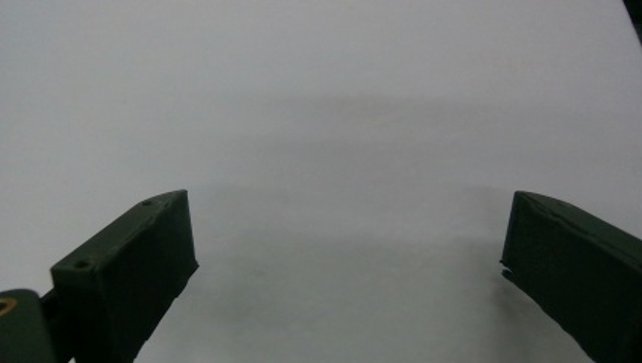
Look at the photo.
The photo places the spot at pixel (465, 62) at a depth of 0.16 m.
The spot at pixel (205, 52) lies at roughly 0.18 m from the camera.
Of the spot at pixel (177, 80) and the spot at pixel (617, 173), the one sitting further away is the spot at pixel (177, 80).
